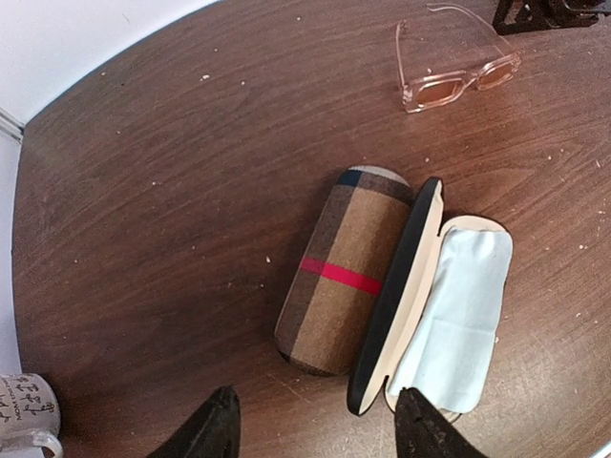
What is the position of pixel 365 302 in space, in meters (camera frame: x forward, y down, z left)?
(0.202, 0.041, -0.033)

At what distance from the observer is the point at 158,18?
1.288 feet

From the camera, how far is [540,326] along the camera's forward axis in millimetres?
212

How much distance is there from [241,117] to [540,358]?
13.96 inches

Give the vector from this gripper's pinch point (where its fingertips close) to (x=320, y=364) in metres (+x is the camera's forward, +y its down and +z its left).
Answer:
(0.107, 0.030, -0.003)

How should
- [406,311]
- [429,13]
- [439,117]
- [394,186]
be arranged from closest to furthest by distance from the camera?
[406,311] < [394,186] < [439,117] < [429,13]

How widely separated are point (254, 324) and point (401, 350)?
0.379 ft

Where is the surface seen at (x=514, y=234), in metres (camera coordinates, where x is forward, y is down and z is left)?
(0.236, -0.004, -0.169)

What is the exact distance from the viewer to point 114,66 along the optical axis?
1.252 feet

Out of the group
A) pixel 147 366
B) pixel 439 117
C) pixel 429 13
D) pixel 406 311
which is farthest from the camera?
pixel 429 13

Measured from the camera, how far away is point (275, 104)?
11.98 inches

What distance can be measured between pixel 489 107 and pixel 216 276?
0.31 meters

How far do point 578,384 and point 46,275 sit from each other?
566 mm

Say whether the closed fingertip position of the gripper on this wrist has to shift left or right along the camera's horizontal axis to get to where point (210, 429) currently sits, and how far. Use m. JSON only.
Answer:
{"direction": "left", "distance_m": 0.027}

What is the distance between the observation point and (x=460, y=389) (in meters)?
0.19

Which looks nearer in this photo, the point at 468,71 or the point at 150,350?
the point at 150,350

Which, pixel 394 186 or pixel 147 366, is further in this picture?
pixel 147 366

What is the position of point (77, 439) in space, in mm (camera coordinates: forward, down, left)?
(236, 218, 257)

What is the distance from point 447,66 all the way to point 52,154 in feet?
1.75

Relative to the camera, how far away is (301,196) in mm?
272

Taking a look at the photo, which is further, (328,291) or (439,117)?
(439,117)

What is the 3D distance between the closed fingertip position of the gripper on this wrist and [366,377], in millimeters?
76

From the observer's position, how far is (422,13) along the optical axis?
0.32m

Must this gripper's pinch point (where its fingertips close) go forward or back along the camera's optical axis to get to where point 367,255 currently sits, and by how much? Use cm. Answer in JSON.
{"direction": "forward", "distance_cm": 11.7}

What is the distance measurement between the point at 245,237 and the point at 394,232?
0.412ft

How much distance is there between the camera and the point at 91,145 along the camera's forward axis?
33.8 centimetres

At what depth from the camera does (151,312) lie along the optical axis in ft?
0.86
